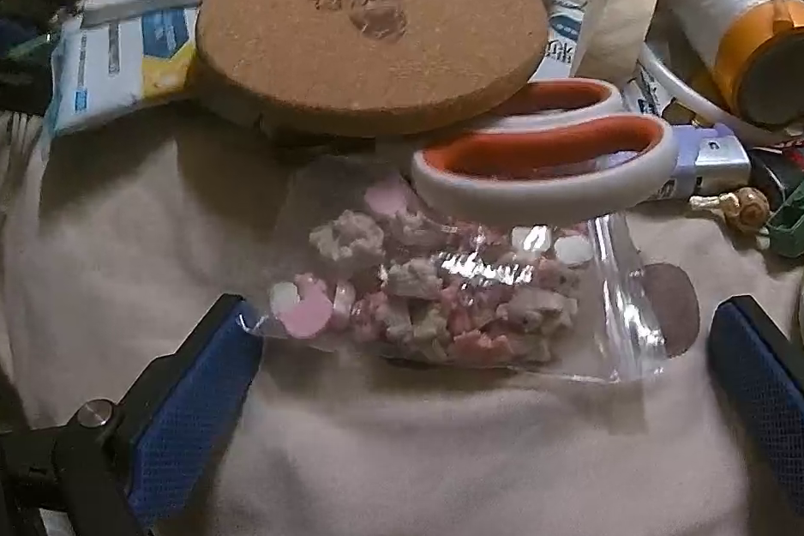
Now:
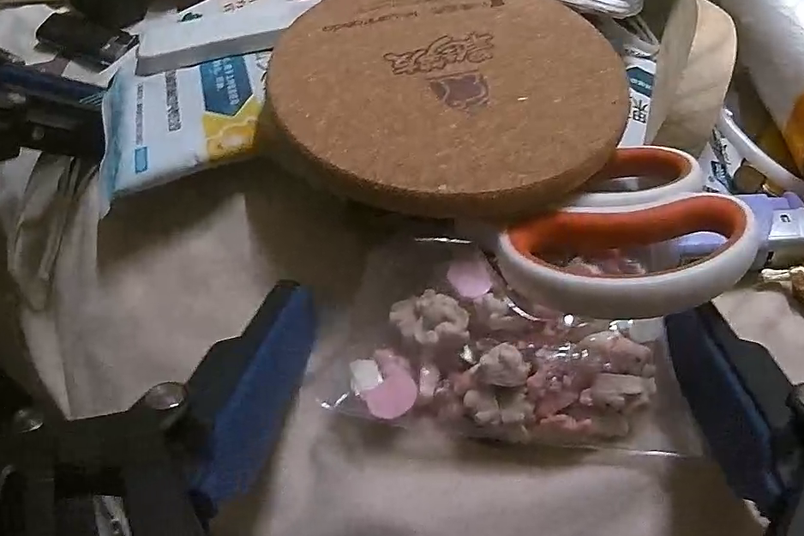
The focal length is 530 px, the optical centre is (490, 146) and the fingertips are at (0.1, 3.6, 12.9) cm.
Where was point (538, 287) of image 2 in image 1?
[448, 195]
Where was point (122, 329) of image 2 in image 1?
[60, 274]
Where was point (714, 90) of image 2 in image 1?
[635, 26]
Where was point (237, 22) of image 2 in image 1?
out of view
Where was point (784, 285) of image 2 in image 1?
[715, 212]
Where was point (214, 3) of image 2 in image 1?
out of view
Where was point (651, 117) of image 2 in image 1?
[575, 58]
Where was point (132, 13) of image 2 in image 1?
out of view
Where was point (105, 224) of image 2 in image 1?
[47, 171]
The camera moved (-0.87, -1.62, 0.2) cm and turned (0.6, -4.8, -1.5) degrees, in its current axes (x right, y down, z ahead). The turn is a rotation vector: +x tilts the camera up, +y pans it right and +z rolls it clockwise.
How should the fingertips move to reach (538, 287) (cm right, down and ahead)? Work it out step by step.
Match in image 1: (448, 195)
Lens distortion: small
Without the rotation = (448, 195) rotated by (-0.6, 4.8, 1.5) degrees = (491, 200)
Shift in y = 200 - 287 = -87 px
Pixels from centre = 200 - 146 = 54 px
Depth = (focal length * move down - pixels from centre * move ahead) / shift = (530 * (-1.62) - 54 * 0.2) / (-87) = (-858.6 - 10.8) / (-87) = -869.4 / (-87) = 10.0 cm
Right of the camera = (x - centre x) * depth / focal length = (538 - 490) * 10.0 / 530 = 0.9 cm
Down from the camera = (y - centre y) * depth / focal length = (287 - 146) * 10.0 / 530 = 2.7 cm
Offset = (right, down, depth) - fingertips = (0.9, 2.7, 10.0) - (0.1, 3.6, 12.9) = (0.8, -0.9, -2.9) cm
Would the fingertips close on that exact spot? maybe
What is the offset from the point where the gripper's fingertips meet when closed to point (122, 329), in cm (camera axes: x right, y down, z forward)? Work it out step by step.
Match in image 1: (60, 274)
Lens distortion: too large to triangulate
Depth: about 11.0 cm
Right of the camera: about -9.8 cm
Down from the camera: about 4.9 cm
Offset = (right, down, depth) - fingertips = (-9.8, 4.9, 11.0) - (0.1, 3.6, 12.9) = (-9.9, 1.3, -1.9) cm
Would the fingertips close on that exact spot? no
